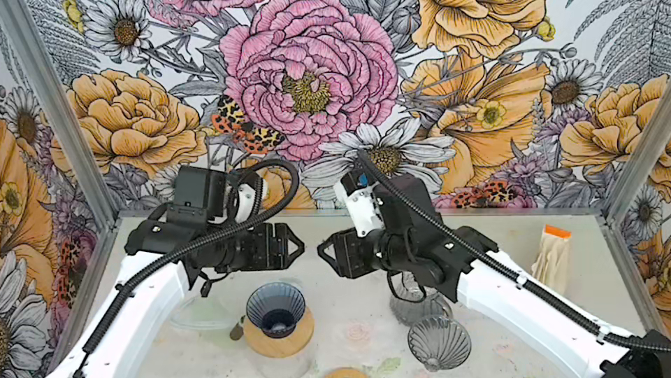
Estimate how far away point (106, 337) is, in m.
0.494
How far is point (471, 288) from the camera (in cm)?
59.3
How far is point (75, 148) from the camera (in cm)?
110.0
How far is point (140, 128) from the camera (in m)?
1.103
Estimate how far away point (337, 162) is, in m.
1.174
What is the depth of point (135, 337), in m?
0.505
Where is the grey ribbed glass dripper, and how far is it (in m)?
(439, 343), 0.976 m
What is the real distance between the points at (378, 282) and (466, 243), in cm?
56.7
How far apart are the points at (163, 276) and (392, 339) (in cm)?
57.4
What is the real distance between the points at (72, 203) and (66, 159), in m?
0.091
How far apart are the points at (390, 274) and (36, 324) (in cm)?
69.2
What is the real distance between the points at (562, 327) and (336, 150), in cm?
73.3
